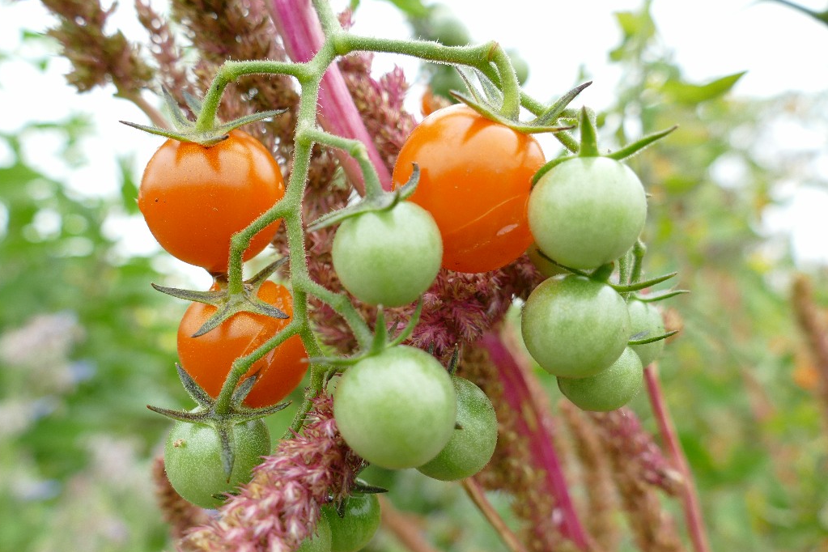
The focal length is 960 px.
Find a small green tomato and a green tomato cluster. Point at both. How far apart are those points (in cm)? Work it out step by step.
Small green tomato: pixel (396, 407), depth ≈ 14.3 cm
Green tomato cluster: pixel (586, 302), depth ≈ 15.5 cm
Difference in the image plane ≈ 3.5 cm
Depth difference = 15.5 - 14.3 = 1.2 cm
Total distance = sqrt(difference in the image plane^2 + depth difference^2) = sqrt(3.5^2 + 1.2^2) = 3.7 cm
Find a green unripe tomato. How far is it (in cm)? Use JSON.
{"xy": [587, 211], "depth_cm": 14.8}
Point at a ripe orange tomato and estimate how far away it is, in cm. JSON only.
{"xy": [473, 185], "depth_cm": 15.6}
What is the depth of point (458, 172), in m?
0.156
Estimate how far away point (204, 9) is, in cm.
20.1
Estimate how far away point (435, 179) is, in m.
0.157
